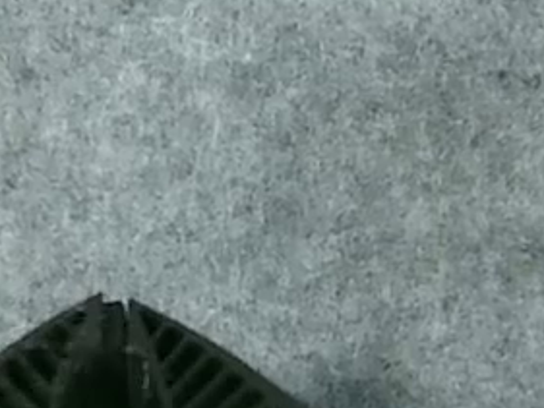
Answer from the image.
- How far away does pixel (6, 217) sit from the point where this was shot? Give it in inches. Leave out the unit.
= 6.5
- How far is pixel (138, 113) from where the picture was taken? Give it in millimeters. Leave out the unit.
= 171
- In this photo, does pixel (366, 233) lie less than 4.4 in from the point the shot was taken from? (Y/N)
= N
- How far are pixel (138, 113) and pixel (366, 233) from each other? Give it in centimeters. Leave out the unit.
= 5.0
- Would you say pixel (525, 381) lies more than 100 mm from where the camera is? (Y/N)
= Y
